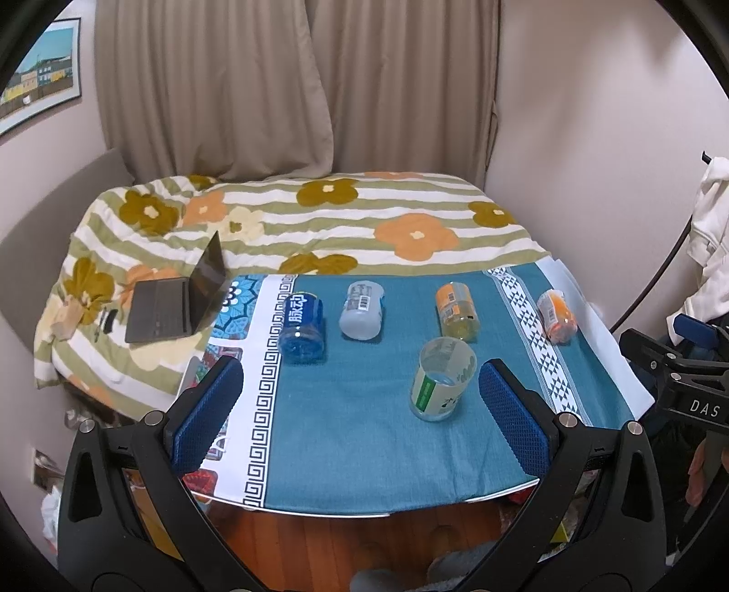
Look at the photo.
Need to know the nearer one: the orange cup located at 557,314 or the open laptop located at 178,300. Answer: The orange cup.
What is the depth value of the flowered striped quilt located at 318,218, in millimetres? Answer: Roughly 1022 millimetres.
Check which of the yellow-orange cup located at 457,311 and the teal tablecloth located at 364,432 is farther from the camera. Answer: The yellow-orange cup.
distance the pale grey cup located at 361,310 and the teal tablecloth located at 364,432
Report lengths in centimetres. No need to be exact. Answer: Roughly 17 centimetres.
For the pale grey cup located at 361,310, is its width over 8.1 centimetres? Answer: No.
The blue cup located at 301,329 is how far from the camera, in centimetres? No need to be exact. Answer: Roughly 36 centimetres.
